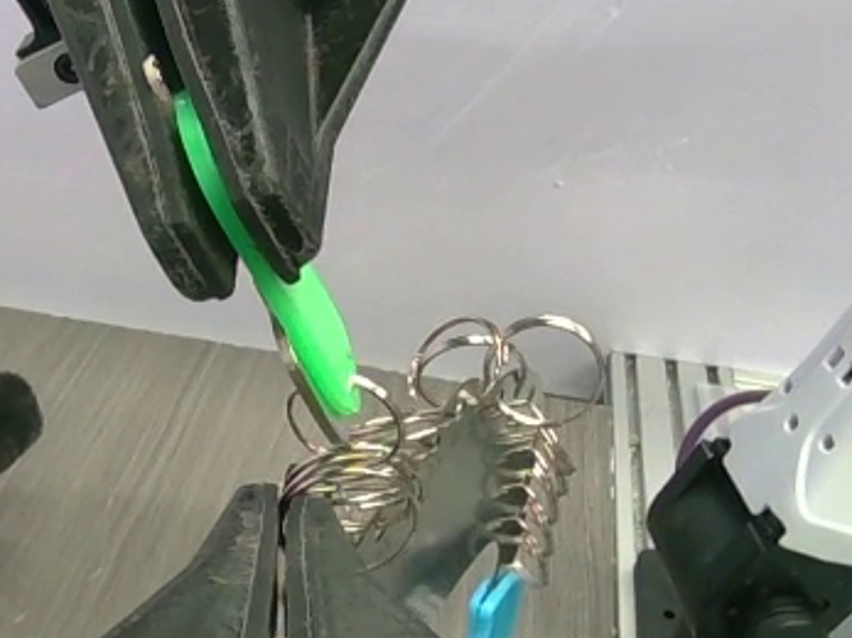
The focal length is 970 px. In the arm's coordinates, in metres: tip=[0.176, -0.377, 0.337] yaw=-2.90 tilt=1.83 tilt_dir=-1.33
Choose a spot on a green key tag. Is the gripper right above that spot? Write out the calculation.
Green key tag: pixel (303, 307)
Going straight down, the gripper lands at: (276, 508)
Error right in the image ≈ 0.004 m
Error up in the image ≈ -0.010 m, after correcting for the viewing angle (in raw pixels, the point is above the landing spot)
Image right, in the arm's axes = (cos(yaw), sin(yaw)) = (cos(-2.90), sin(-2.90)) = (-0.971, -0.239)
Image up, in the arm's axes = (-sin(yaw), cos(yaw)) = (0.239, -0.971)
Move = error right × image right + error up × image up = 0.004 × (-0.971, -0.239) + (-0.010) × (0.239, -0.971) = (-0.006, 0.009) m
New position = tip + move = (0.176, -0.377) + (-0.006, 0.009) = (0.170, -0.368) m
Distance to move = √((-0.006)² + 0.009²) = 0.011 m
Lined up (within 0.02 m)? 0.011 < 0.02, so yes
